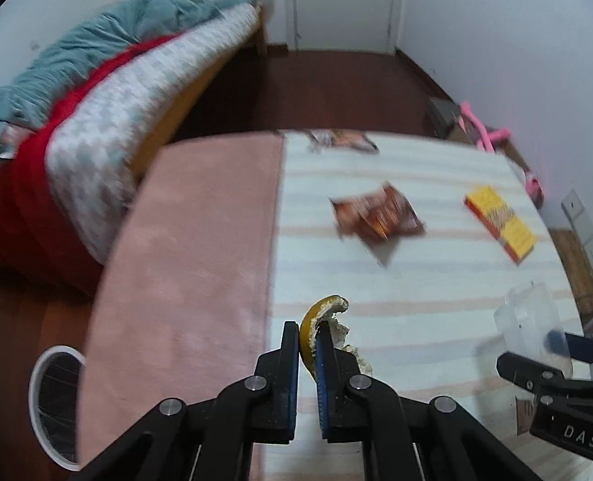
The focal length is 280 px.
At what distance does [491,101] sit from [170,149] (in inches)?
51.30

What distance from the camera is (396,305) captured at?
0.222 metres

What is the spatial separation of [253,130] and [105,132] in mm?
847

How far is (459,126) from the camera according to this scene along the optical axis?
0.840 meters

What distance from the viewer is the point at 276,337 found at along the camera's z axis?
210 mm

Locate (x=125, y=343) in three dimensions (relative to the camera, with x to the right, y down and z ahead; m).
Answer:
(-0.159, 0.092, 0.205)

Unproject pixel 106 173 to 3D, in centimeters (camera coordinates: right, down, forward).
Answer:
(-31.2, -11.5, 36.4)

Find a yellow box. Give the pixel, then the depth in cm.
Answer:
(499,222), 25.7 cm

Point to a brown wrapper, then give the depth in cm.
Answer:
(376, 218), 23.9 cm

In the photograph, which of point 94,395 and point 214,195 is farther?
point 214,195

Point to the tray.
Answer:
[526, 316]

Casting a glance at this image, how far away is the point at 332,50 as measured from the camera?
1896 millimetres

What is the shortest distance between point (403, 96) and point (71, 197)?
1.641m

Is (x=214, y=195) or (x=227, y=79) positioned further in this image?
(x=227, y=79)

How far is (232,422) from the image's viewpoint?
0.168 feet

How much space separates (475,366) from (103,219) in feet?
1.865

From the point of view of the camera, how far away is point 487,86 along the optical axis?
901 millimetres

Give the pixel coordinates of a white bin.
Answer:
(54, 401)

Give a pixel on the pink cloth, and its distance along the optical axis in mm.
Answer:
(195, 267), 250 mm

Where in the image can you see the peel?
[307, 331]

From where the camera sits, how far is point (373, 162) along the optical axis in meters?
0.331

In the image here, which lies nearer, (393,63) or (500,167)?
(500,167)

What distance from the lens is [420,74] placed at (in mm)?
1549
